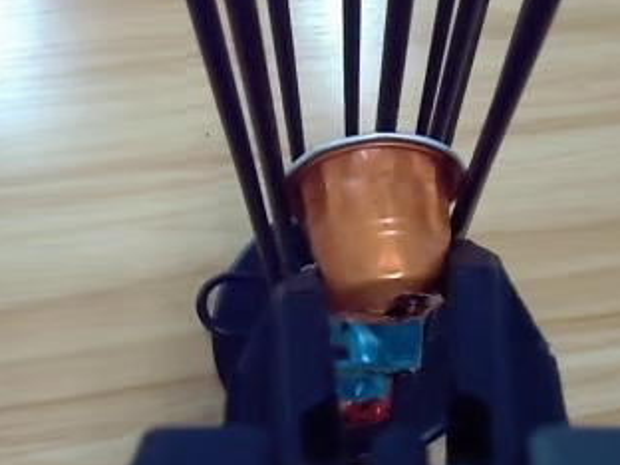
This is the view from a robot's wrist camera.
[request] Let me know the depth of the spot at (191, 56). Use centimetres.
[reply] approx. 30.6 centimetres
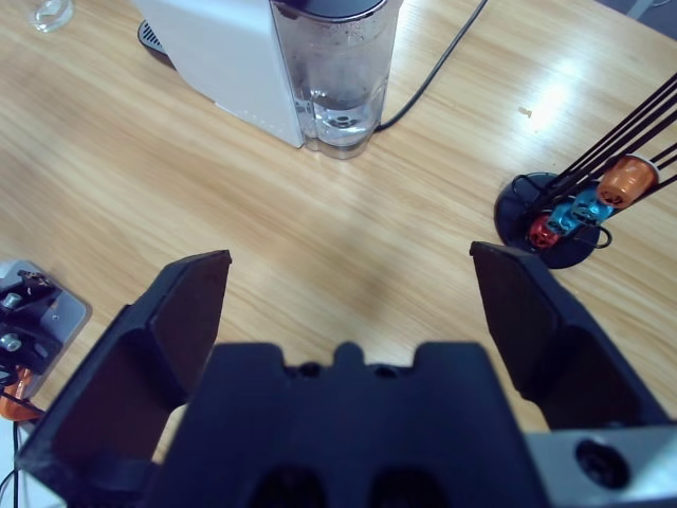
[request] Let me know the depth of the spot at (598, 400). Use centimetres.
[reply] approx. 6.5 centimetres
